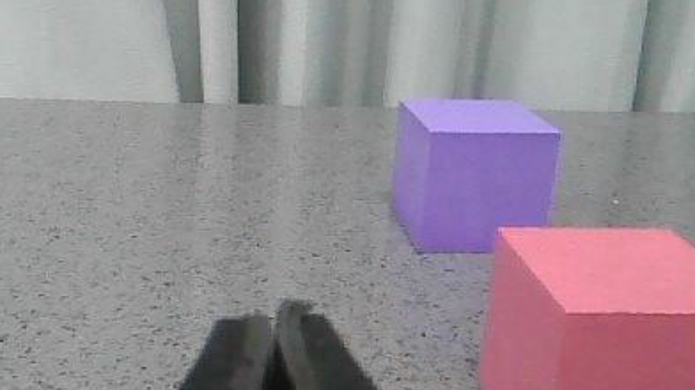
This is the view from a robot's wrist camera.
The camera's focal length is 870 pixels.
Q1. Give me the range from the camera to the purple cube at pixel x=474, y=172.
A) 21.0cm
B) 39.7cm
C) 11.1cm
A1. B

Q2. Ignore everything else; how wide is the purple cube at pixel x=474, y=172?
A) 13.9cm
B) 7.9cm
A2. B

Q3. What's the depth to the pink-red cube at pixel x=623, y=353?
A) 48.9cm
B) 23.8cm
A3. B

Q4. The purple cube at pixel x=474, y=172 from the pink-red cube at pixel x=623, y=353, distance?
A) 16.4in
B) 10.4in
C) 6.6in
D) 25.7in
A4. C

